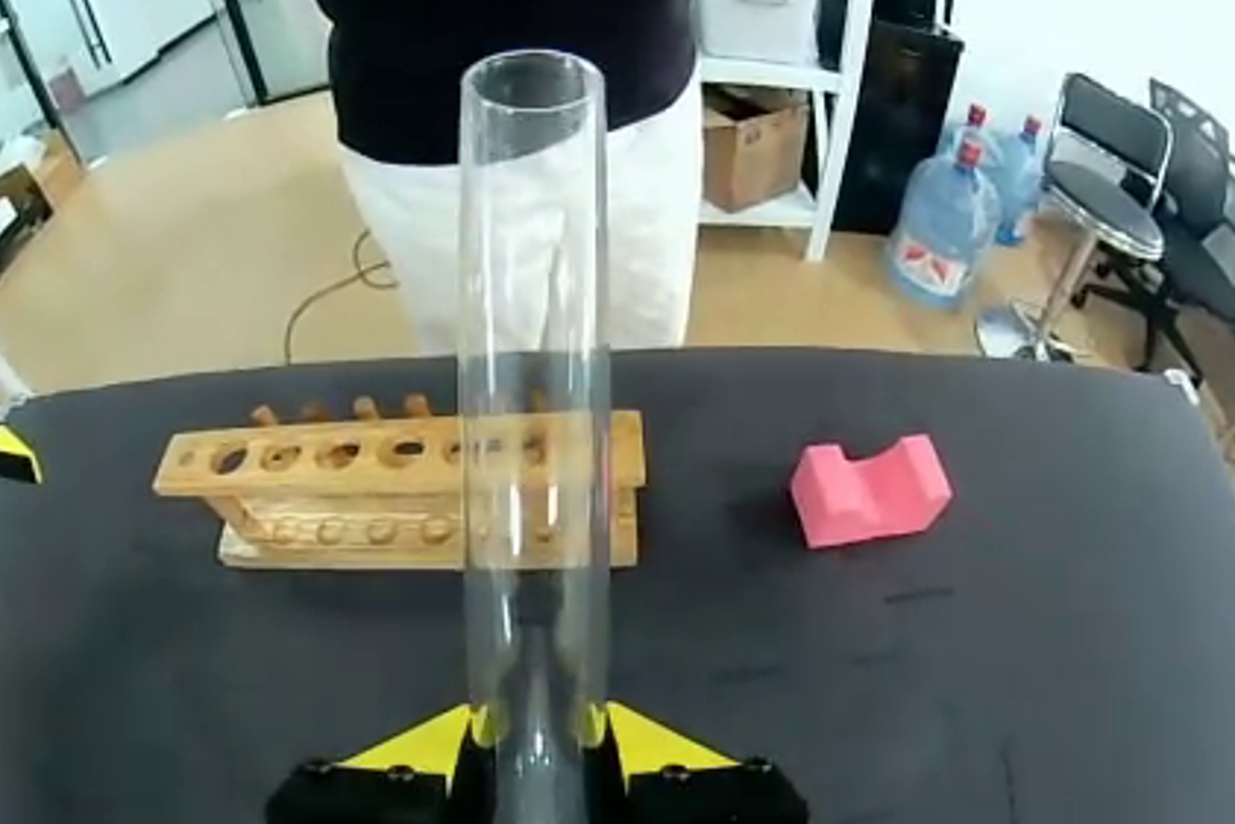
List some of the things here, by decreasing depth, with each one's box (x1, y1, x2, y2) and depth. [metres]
1. white shelf: [701, 185, 818, 229]; 1.480 m
2. large plastic water bottle: [989, 117, 1044, 246]; 1.361 m
3. brown cardboard box: [704, 88, 810, 211]; 1.269 m
4. large plastic water bottle: [886, 135, 1000, 308]; 1.239 m
5. white shelf: [698, 53, 842, 94]; 1.127 m
6. pink foam block: [792, 434, 953, 548]; 0.301 m
7. wooden test tube rack: [153, 396, 645, 572]; 0.260 m

